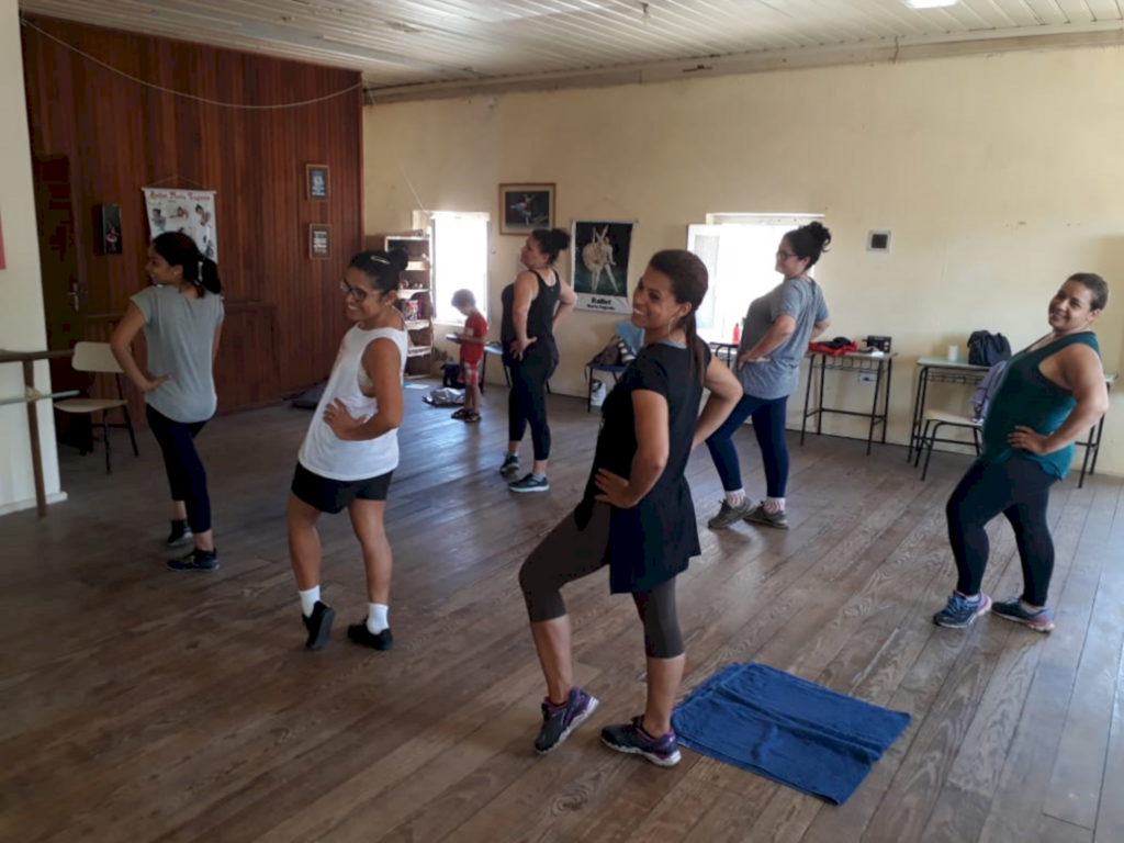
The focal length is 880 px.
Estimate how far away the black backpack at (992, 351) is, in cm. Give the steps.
Opposite edges: (967, 348), (1010, 348)
Actual size ~ 30.4 cm
Size in the image = 1010 - 967 = 43 px
Depth = focal length * actual size / size in the image = 880 * 30.4 / 43 = 622.1 cm
